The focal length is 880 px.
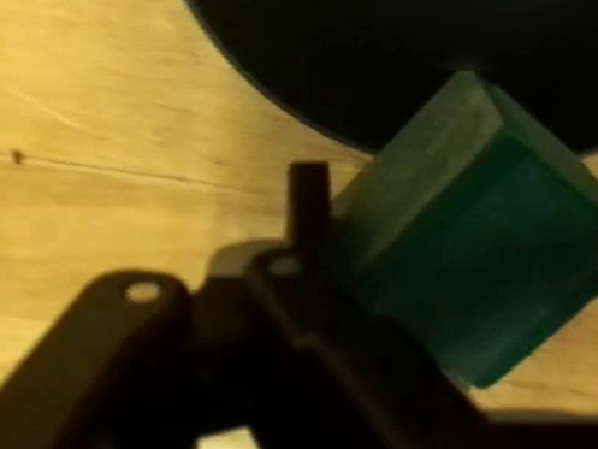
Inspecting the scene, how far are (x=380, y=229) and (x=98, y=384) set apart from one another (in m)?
0.063

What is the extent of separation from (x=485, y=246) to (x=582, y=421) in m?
0.049

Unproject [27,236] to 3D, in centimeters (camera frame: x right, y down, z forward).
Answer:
(-10.8, 0.4, 35.4)

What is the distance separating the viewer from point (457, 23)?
0.274m

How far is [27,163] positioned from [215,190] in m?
0.073

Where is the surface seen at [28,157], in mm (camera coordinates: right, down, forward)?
(-103, -26, 337)

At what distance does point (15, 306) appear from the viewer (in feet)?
1.216

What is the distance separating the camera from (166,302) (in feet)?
0.375

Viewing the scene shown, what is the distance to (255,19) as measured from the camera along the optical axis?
0.803 feet

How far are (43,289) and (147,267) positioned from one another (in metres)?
0.047

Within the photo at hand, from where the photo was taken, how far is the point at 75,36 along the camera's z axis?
311mm

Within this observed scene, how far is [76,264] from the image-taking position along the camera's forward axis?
0.357 meters

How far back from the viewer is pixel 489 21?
0.894 feet

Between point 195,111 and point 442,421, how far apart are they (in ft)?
0.804

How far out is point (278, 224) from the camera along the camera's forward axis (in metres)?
0.335

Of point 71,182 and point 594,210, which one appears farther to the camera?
point 71,182

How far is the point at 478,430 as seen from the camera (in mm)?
84

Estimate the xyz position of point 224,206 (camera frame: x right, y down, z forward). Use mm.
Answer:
(-28, -7, 334)

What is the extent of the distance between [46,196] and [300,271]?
0.243 metres
